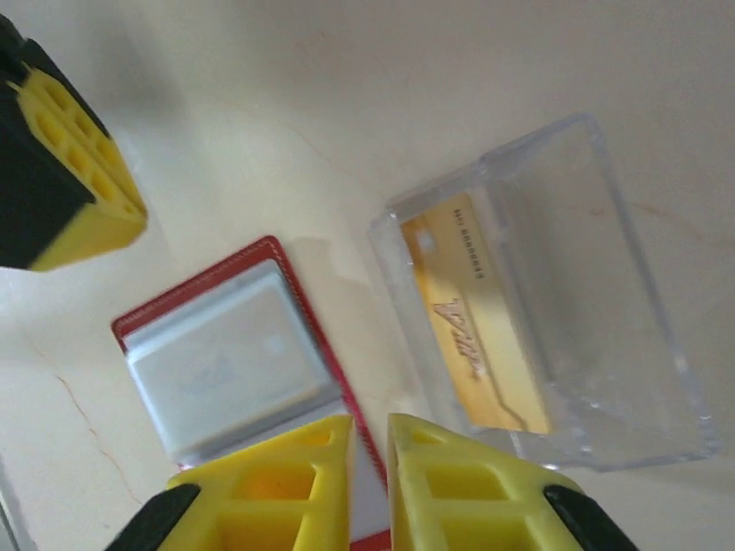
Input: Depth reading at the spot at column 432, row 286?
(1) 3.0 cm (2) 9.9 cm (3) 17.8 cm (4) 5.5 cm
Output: 3
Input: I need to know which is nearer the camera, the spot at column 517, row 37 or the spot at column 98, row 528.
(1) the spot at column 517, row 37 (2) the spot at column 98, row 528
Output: 1
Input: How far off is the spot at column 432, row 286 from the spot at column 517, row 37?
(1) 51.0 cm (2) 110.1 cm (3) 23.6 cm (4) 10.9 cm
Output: 4
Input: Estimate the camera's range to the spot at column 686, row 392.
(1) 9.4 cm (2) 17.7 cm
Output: 2
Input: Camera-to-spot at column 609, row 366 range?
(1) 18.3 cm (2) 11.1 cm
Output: 1
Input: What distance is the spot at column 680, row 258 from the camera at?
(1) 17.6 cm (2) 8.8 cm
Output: 1
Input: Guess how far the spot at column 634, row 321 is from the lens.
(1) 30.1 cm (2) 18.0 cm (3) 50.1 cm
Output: 2
